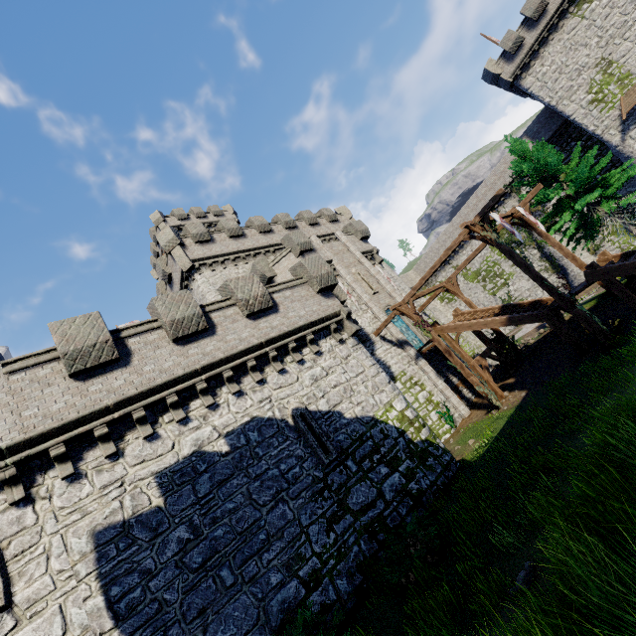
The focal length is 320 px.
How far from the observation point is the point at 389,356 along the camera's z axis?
70.0 feet

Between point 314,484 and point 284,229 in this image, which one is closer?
point 314,484

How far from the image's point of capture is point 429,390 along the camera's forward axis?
2083 centimetres

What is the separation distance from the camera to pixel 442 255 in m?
16.7

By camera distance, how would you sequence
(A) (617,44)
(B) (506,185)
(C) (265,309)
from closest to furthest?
(C) (265,309) < (A) (617,44) < (B) (506,185)

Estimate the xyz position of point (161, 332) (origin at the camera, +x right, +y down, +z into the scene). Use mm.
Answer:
(-5595, 515, 11367)

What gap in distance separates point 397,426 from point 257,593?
7402mm

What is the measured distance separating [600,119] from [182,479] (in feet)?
136

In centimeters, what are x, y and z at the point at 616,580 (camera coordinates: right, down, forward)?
(268, 236, 285)

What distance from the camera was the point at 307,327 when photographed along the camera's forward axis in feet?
46.5

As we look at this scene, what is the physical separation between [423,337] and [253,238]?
1669 centimetres

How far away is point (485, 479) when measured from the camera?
10.4 metres

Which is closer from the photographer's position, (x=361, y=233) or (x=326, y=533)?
(x=326, y=533)

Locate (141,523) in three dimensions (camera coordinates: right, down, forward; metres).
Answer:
(-4.68, 5.44, 8.43)

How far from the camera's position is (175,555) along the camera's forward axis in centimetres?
830

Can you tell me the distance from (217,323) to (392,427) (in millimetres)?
8262

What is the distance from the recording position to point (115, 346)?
10.1 meters

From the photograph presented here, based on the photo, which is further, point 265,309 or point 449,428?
point 449,428

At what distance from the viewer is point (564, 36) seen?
28.5 metres

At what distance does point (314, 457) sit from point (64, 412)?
25.2ft

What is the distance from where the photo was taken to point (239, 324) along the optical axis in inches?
505

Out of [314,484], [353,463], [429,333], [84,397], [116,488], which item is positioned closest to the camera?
[116,488]

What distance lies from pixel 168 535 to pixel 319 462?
489 centimetres
